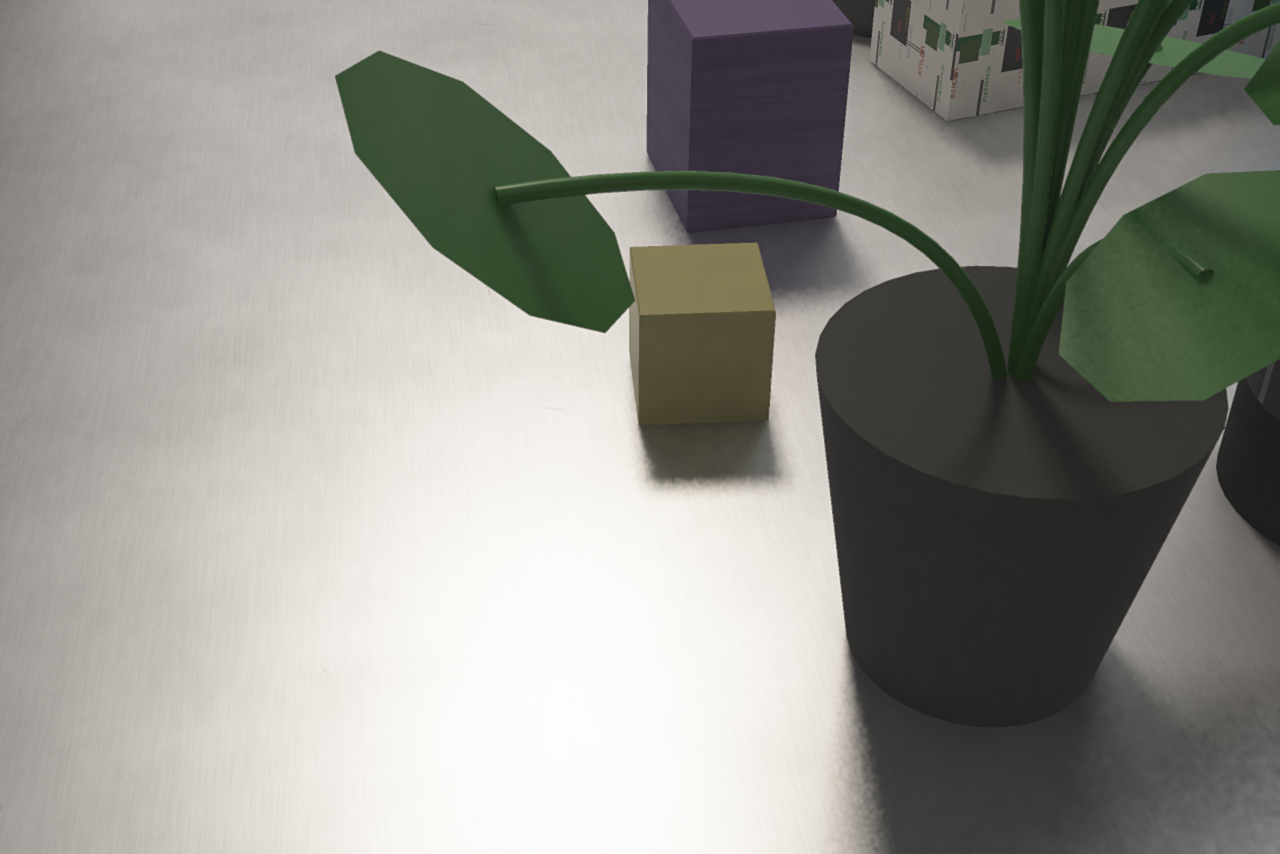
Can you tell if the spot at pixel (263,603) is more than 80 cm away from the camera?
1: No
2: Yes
1
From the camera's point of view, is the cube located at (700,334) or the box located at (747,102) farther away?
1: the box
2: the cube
1
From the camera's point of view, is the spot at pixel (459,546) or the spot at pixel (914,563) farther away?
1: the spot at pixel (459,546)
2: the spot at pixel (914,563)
1
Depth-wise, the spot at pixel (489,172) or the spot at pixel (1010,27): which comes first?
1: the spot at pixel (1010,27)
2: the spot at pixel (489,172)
2
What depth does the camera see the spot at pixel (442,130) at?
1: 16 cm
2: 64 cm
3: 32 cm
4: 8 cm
3
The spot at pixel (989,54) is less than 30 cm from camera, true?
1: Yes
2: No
2
